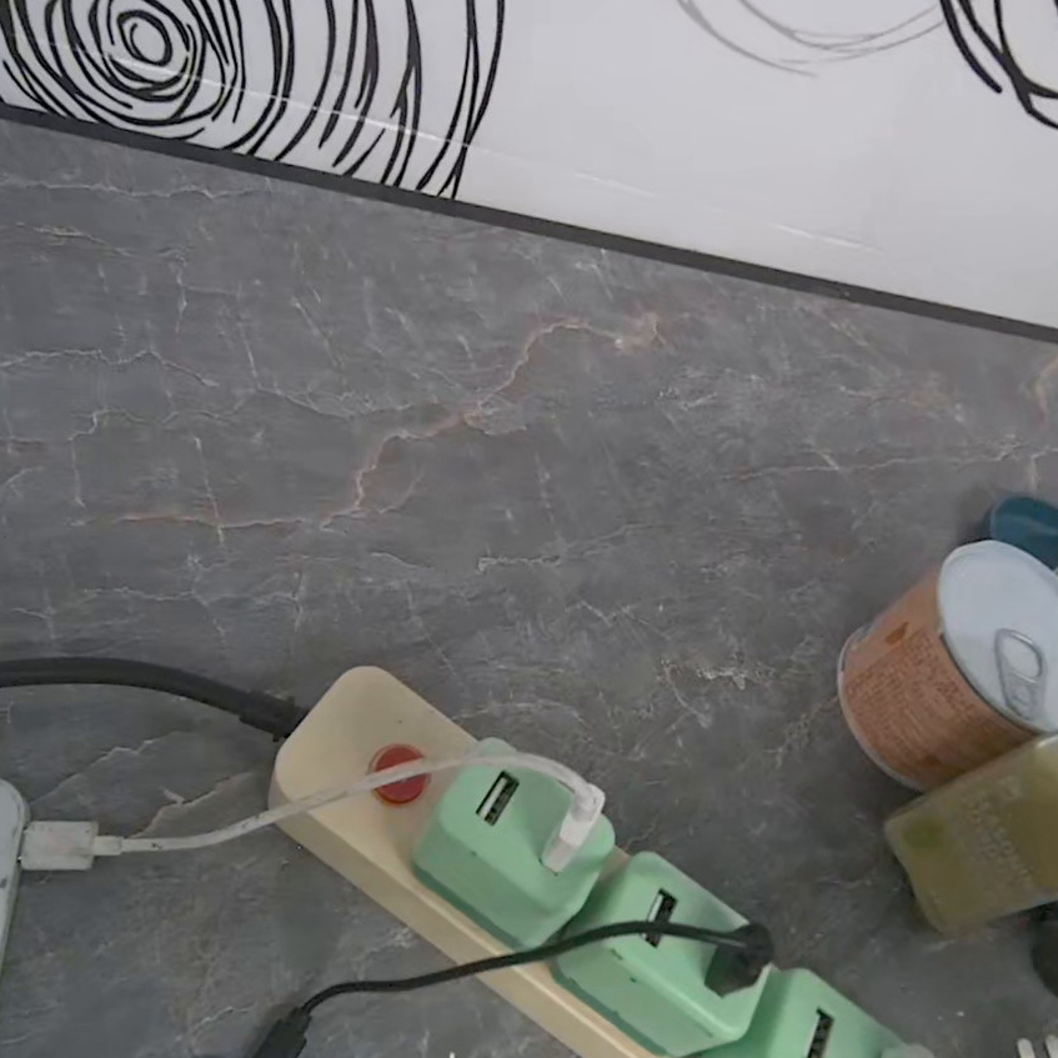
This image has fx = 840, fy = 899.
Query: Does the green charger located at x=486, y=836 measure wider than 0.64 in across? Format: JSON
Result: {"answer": true}
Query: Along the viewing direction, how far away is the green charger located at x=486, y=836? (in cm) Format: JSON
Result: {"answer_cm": 18.9}
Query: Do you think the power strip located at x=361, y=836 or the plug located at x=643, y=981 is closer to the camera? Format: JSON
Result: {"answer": "plug"}
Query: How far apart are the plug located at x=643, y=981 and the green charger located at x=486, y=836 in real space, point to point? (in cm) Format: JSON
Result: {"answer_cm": 4.6}
